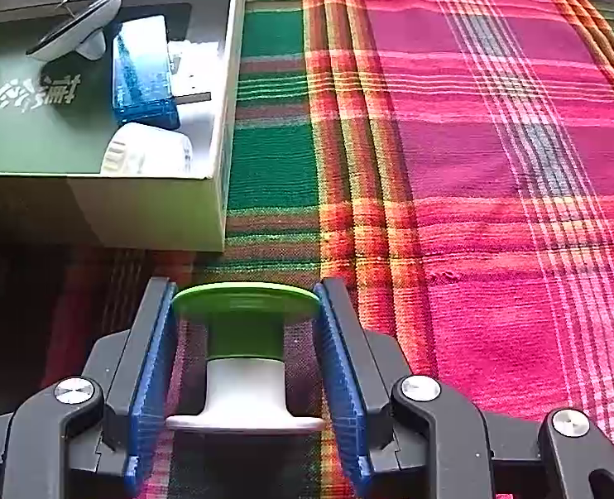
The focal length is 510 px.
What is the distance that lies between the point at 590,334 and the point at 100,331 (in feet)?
0.47

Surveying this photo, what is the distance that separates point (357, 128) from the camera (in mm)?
173

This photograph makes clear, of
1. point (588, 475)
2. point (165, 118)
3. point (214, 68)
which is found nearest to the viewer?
point (588, 475)

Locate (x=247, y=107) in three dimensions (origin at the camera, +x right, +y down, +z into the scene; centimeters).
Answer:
(-2.1, -5.1, 18.0)

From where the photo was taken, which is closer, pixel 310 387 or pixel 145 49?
pixel 310 387

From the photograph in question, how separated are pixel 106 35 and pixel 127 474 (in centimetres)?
19.0

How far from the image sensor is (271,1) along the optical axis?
0.22m

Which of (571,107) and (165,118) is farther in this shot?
(571,107)

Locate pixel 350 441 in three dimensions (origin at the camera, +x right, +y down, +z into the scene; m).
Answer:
(0.008, 0.032, 0.082)

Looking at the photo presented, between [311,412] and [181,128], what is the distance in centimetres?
10.5

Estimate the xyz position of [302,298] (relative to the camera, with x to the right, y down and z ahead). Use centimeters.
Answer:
(-0.1, 1.0, 10.7)

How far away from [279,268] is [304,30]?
11.7cm

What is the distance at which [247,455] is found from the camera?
0.12 m

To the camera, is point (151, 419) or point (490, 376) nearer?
point (151, 419)

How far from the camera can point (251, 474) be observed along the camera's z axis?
0.12 meters

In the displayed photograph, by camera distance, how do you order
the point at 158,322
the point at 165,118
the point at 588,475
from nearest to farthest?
the point at 588,475, the point at 158,322, the point at 165,118

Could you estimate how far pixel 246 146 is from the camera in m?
0.17

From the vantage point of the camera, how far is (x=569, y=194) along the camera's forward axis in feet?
0.53

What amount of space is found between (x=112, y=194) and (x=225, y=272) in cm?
4.0

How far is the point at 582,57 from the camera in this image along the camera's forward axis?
0.21 meters

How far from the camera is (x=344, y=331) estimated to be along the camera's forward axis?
0.10 meters

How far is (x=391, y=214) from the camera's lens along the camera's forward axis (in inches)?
6.18

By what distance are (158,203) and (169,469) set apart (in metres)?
0.07
